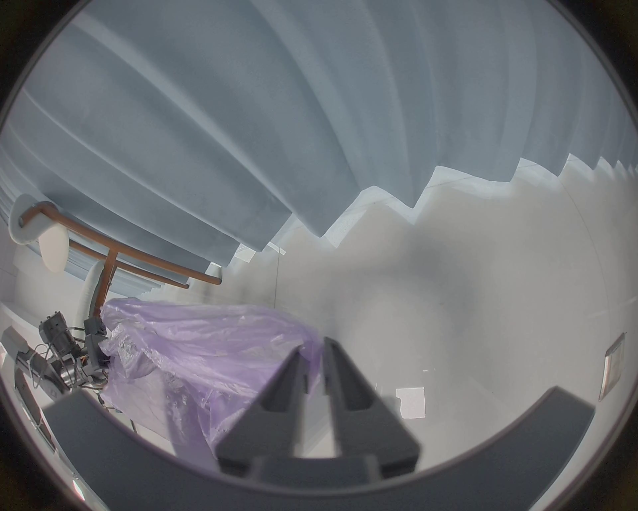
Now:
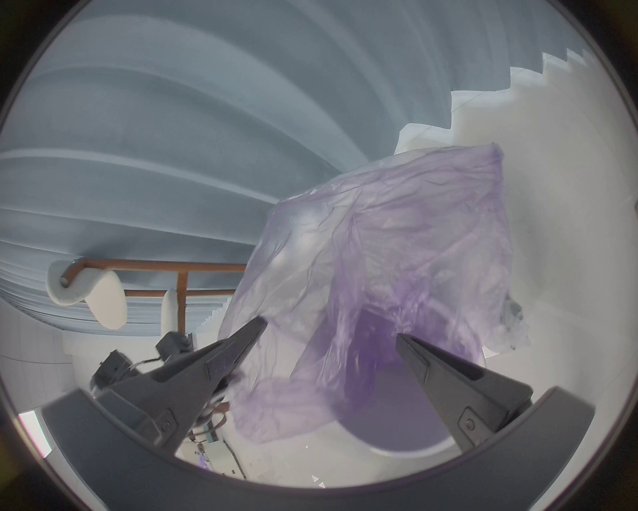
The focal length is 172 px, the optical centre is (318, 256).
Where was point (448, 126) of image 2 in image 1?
[411, 205]
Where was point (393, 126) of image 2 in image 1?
[354, 184]
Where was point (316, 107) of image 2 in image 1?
[238, 146]
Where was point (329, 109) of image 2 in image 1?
[255, 151]
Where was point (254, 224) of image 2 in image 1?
[188, 230]
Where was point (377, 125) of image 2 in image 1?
[327, 179]
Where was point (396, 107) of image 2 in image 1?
[362, 164]
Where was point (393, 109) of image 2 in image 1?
[357, 166]
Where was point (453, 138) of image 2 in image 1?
[416, 217]
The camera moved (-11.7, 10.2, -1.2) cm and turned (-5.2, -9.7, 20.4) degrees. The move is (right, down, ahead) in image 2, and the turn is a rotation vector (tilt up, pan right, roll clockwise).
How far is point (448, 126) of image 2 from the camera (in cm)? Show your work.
Match in image 1: (411, 205)
Lens distortion: too large to triangulate
Depth ≈ 27.9 cm
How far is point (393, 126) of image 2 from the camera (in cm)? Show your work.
Match in image 1: (354, 184)
Lens distortion: too large to triangulate
Depth ≈ 33.6 cm
